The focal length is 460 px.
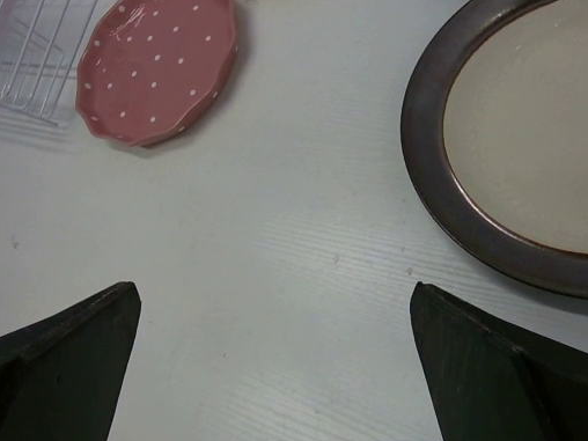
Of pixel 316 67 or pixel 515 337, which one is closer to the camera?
pixel 515 337

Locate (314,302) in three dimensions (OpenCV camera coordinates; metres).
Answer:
(0.014, 0.060, 0.331)

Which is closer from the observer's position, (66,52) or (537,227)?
(537,227)

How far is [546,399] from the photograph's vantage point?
0.075m

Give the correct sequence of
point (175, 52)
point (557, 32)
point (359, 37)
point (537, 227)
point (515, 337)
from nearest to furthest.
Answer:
point (515, 337), point (537, 227), point (557, 32), point (359, 37), point (175, 52)

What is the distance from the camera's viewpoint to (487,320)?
10.7 cm

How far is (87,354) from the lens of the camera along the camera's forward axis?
0.351ft

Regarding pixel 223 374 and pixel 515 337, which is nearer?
pixel 515 337

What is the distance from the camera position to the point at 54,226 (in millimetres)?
461

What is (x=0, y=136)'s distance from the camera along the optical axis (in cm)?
54.5

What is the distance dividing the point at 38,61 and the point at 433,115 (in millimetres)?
494

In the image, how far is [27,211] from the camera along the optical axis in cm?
48.5

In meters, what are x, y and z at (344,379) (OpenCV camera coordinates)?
(0.034, 0.107, 0.307)

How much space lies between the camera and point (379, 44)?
0.370 meters

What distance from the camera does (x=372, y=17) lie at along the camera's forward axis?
1.247ft

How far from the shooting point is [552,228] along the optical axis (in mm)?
284

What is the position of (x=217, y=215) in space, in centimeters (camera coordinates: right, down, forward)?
(-6.6, -0.4, 38.5)

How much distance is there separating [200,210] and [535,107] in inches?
10.37

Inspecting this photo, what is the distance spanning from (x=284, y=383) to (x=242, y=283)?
83 mm

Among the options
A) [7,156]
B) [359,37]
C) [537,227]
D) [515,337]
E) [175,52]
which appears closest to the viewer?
[515,337]

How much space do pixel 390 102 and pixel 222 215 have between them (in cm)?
16.2

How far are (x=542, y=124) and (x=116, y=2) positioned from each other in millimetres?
432

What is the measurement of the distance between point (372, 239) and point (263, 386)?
0.132 m
